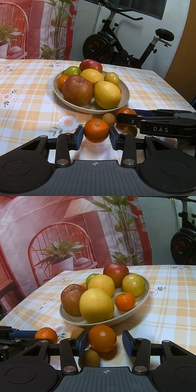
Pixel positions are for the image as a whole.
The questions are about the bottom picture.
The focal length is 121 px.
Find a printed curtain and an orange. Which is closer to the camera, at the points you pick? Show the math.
Printed curtain: pixel (54, 241), depth ≈ 60.8 cm
Orange: pixel (102, 338), depth ≈ 13.0 cm
Depths: 13.0 < 60.8
Closer to the camera: orange
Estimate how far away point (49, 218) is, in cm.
52.5
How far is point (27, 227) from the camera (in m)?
0.491
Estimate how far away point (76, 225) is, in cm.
61.6
